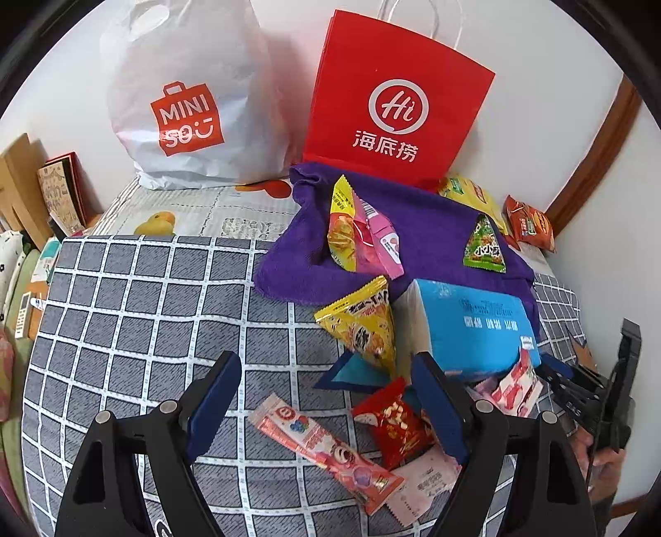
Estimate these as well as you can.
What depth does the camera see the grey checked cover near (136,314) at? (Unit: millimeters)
188 millimeters.

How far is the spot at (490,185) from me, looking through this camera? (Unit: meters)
It's roughly 0.466 meters from the lens.

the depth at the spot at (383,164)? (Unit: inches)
13.5 inches from the camera.

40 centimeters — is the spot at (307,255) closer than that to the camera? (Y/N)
Y

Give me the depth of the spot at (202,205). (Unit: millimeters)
295 millimeters from the camera.

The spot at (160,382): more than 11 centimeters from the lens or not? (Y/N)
Y

